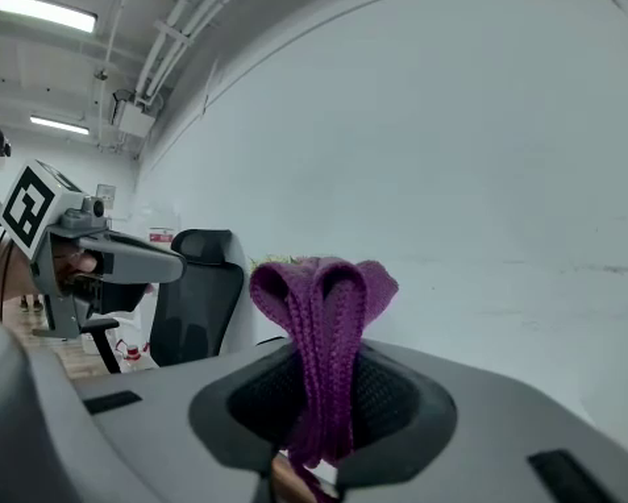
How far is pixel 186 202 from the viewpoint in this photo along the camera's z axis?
1.28 metres

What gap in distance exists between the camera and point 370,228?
493mm

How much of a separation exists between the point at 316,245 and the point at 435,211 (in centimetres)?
34.0

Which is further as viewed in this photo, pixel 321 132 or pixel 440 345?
pixel 321 132

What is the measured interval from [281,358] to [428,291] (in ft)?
1.39

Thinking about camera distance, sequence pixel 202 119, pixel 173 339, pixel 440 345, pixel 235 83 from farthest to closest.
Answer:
pixel 202 119, pixel 235 83, pixel 173 339, pixel 440 345

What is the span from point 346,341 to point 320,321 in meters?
0.02

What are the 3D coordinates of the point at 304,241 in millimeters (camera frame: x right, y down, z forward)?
(-29, -31, 623)

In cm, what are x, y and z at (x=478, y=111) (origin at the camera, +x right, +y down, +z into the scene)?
(39.0, -33.5, 31.8)

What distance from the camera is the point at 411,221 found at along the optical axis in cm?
43.0

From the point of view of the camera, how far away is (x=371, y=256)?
1.608 feet

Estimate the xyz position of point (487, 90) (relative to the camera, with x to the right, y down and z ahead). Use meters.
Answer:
(0.424, -0.399, 0.295)

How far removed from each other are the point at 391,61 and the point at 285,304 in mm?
761

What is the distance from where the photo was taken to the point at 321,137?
592 millimetres

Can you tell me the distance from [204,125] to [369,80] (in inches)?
49.63

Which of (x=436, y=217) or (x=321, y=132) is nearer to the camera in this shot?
(x=436, y=217)

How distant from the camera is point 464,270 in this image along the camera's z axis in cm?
35.8

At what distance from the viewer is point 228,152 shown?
3.111 feet

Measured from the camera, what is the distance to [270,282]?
0.328 ft

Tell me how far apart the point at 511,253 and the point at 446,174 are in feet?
0.74

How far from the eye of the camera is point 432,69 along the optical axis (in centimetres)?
37.4

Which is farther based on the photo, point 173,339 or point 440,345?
point 173,339

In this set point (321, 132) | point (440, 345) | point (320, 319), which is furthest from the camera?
point (321, 132)
